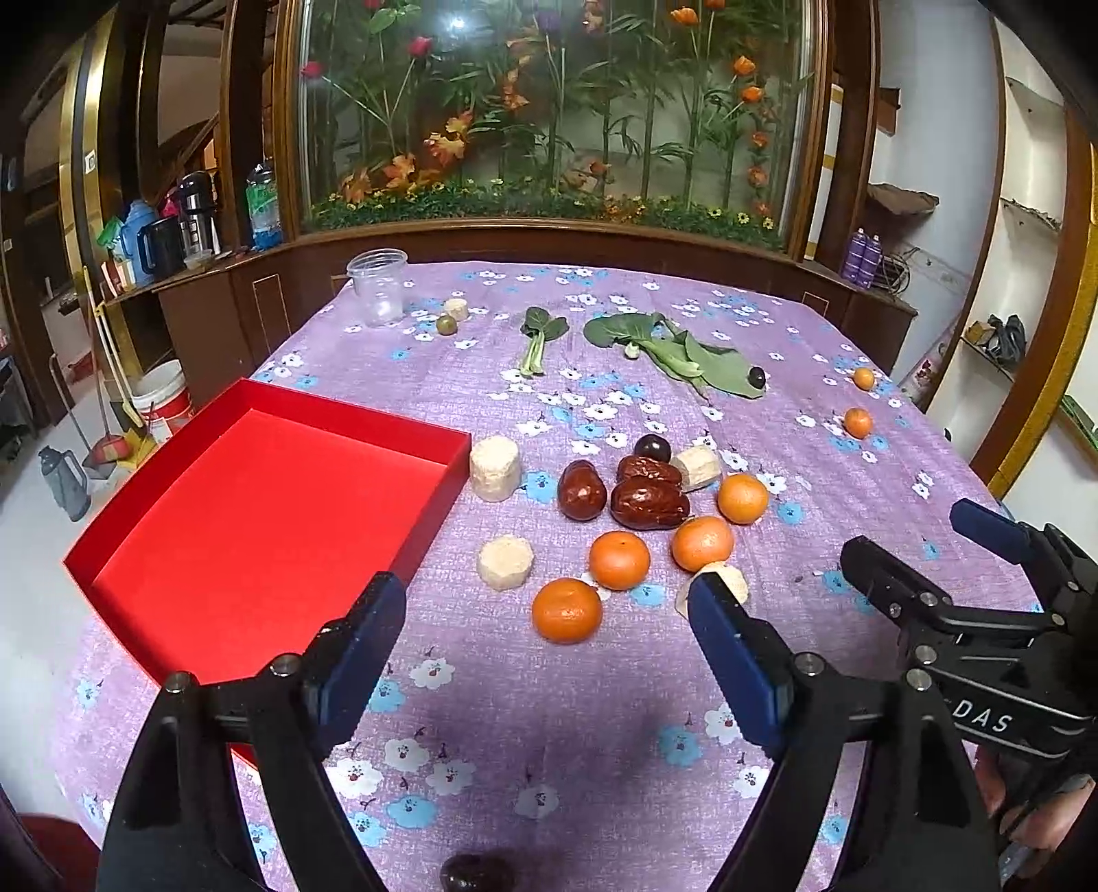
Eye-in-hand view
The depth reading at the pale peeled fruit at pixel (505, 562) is 22.2 centimeters.
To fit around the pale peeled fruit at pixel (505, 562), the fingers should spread 3.1 centimeters.
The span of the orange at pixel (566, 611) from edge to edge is 3.4 centimeters.
